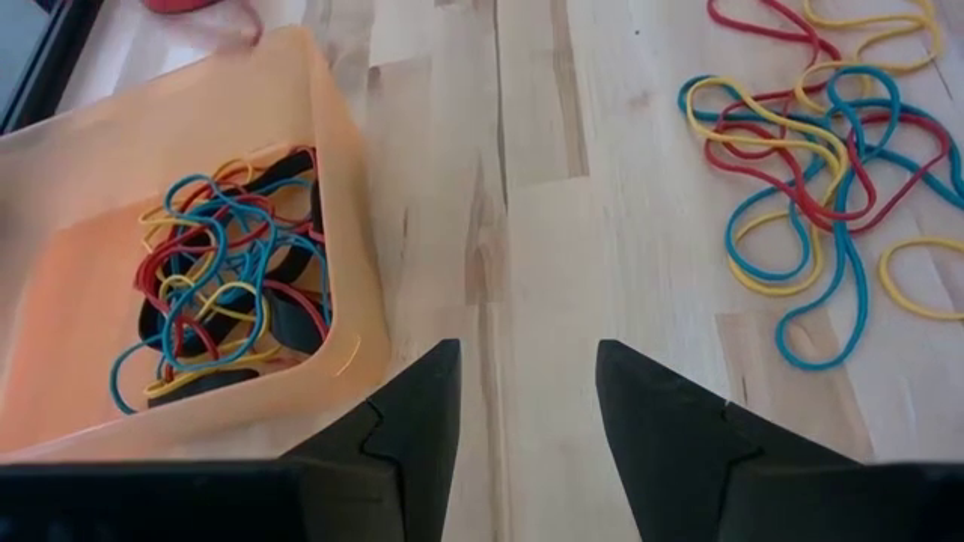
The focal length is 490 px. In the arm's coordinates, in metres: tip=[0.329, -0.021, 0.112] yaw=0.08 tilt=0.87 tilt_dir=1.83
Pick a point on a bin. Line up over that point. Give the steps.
Bin: at (339, 226)
Where the gripper would land: (565, 442)
Offset right in the image ≈ -0.086 m
Offset up in the image ≈ 0.083 m
Image right, in the arm's axes = (cos(yaw), sin(yaw)) = (cos(0.08), sin(0.08)) = (0.997, 0.080)
Image up, in the arm's axes = (-sin(yaw), cos(yaw)) = (-0.080, 0.997)
Move = offset right × image right + offset up × image up = -0.086 × (0.997, 0.080) + 0.083 × (-0.080, 0.997) = (-0.092, 0.076) m
Target = tip + move = (0.329, -0.021) + (-0.092, 0.076) = (0.237, 0.055) m
Length of the move = √((-0.092)² + 0.076²) = 0.119 m
Lined up before the move (within 0.02 m)? 0.119 ≥ 0.02, so no
